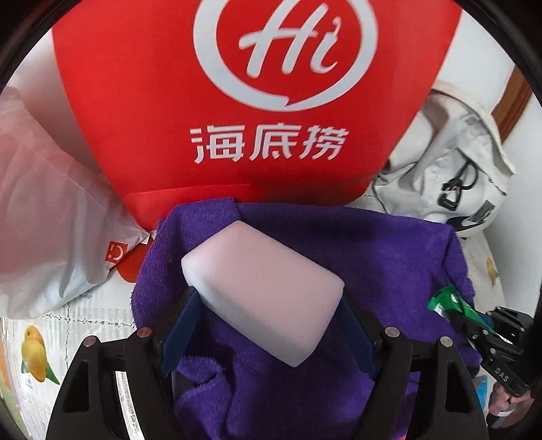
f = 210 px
Distance (the surface at <125, 271>, the surface at <344, 98>): 0.21m
the surface at <184, 342> or the surface at <125, 271> in front: The surface at <184, 342>
range the surface at <350, 211> to the surface at <241, 251>: 0.11m
